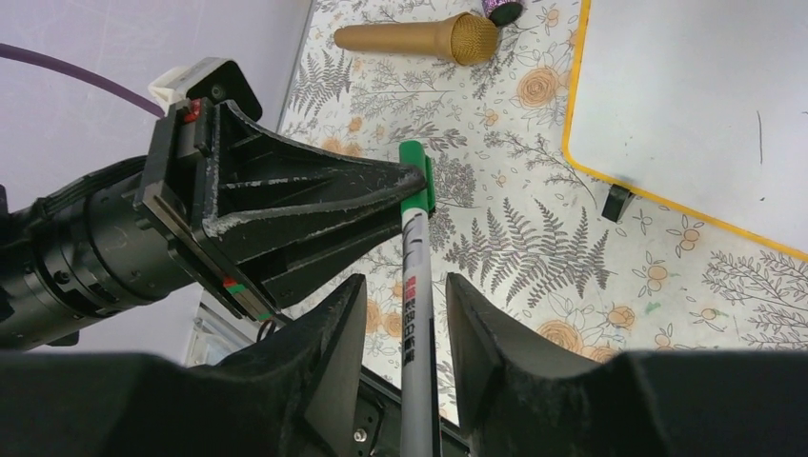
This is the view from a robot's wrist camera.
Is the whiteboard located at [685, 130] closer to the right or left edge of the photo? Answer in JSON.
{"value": "right"}
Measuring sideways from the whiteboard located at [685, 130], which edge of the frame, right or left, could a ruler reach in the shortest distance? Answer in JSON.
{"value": "right"}
